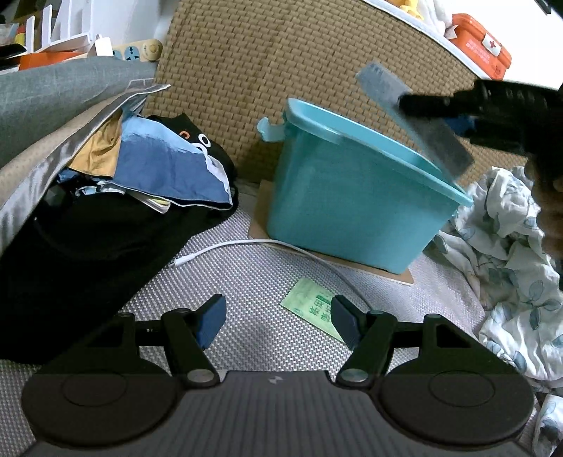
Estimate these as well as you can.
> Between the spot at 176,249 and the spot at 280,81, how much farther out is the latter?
0.155m
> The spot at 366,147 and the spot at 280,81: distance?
0.260m
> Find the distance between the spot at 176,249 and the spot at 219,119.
0.286m
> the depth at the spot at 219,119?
0.427m
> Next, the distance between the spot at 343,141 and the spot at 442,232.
0.325m
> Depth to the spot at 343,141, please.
0.229m
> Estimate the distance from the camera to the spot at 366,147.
0.231m
